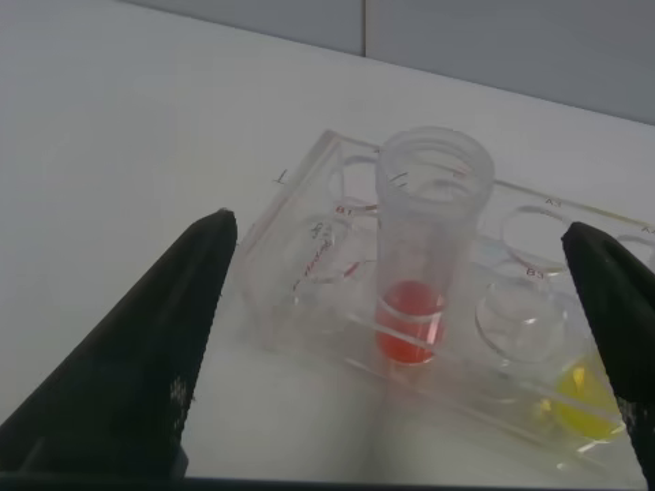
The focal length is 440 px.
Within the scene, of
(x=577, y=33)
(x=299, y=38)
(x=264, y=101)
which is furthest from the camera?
(x=299, y=38)

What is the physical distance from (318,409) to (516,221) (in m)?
0.157

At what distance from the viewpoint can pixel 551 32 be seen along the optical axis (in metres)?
0.292

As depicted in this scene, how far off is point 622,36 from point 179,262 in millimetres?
316

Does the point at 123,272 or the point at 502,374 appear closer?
the point at 502,374

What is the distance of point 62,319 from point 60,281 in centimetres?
2.7

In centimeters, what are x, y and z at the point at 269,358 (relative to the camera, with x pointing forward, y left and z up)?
(21.8, 2.8, -5.5)

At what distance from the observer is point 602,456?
172mm

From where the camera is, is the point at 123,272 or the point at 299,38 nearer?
the point at 123,272

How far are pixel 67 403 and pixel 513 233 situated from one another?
0.235m

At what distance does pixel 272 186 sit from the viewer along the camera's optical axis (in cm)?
29.7

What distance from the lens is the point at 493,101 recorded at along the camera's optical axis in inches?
13.01

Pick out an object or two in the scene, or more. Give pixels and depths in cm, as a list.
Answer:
- tube rack [325, 259]: 25.4 cm

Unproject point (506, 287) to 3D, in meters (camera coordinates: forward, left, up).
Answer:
(0.222, -0.093, -0.022)

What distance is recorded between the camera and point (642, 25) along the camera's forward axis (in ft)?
0.864

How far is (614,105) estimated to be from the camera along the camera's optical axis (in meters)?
0.305

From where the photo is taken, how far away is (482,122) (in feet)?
1.045

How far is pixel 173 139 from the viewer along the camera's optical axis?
1.102 feet
